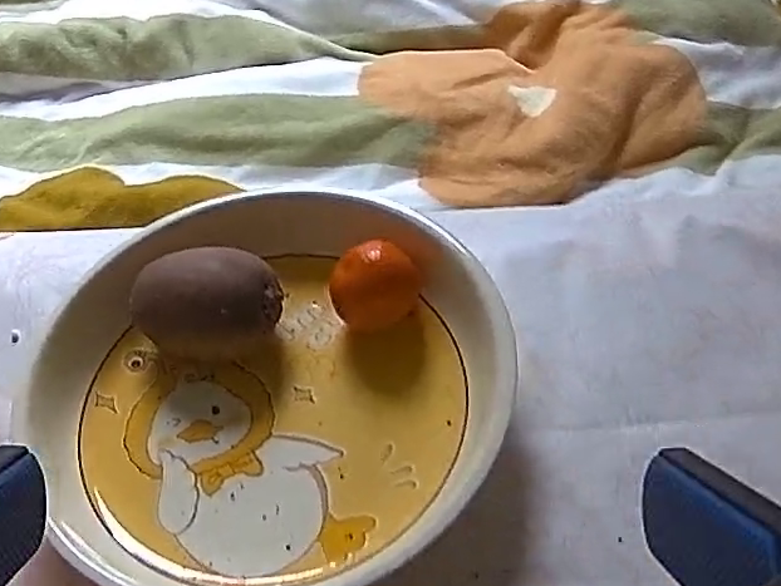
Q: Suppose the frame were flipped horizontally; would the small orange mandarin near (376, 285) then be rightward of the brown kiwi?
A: No.
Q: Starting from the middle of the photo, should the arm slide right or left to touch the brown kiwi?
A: Left.
